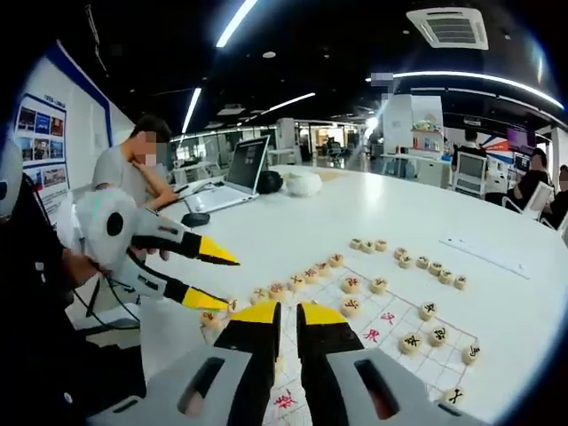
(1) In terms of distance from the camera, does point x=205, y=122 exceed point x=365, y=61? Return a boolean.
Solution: True
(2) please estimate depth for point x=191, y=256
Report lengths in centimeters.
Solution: Depth: 18 centimeters.
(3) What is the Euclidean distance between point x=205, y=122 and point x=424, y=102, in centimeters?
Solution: About 603 centimeters, straight-line.
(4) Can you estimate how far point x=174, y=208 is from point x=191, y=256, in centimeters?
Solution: Estimated: 70 centimeters.
